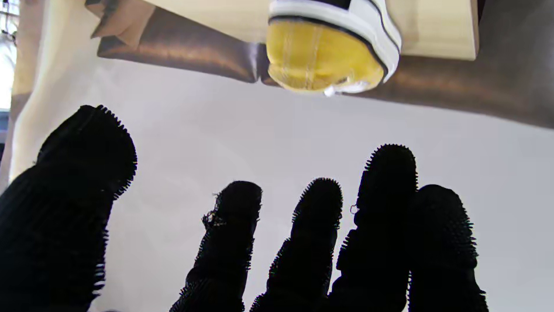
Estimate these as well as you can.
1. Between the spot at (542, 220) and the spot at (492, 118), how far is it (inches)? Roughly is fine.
4 inches
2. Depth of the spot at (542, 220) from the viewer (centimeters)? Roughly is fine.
32 centimeters
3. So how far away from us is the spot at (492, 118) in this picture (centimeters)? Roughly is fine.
34 centimeters
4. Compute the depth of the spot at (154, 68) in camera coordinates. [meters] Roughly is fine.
0.59 meters
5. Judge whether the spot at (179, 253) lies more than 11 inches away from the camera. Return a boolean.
true
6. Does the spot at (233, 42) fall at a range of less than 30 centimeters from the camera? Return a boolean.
false
